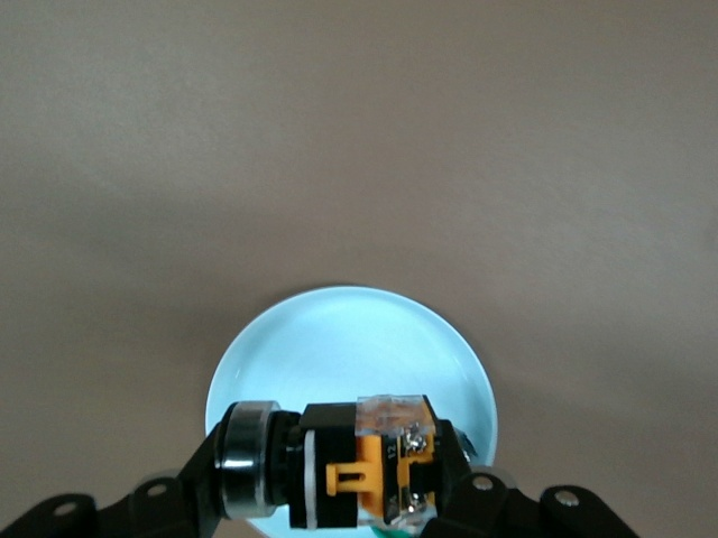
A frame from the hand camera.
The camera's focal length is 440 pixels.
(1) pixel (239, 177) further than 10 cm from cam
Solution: Yes.
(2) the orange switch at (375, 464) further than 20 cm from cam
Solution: No.
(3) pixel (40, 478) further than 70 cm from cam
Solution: No.
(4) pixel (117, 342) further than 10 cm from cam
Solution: Yes.
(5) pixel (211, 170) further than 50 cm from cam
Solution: No.
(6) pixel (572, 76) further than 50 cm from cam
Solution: No.
